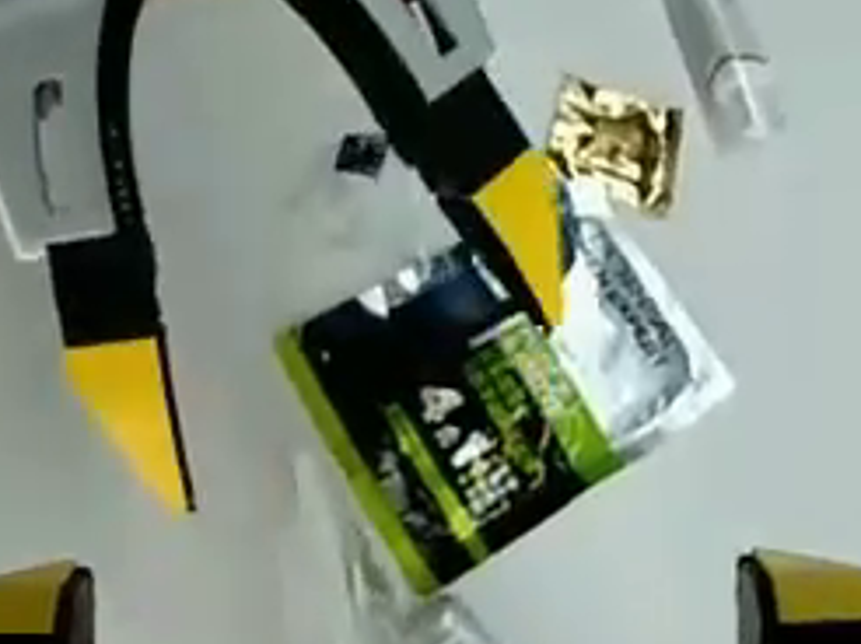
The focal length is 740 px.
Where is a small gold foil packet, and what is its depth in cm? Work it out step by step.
Location: (614, 138)
Endpoints: (555, 126), (675, 165)
Span in the image = √((675 - 555)² + (165 - 126)²) = 126 px
True span ≈ 6.3 cm
Depth = focal length · true span / span in the image = 740 · 6.3 / 126 = 37.0 cm
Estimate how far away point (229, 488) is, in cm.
26.8
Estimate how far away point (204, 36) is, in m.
0.357
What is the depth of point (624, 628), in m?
0.255
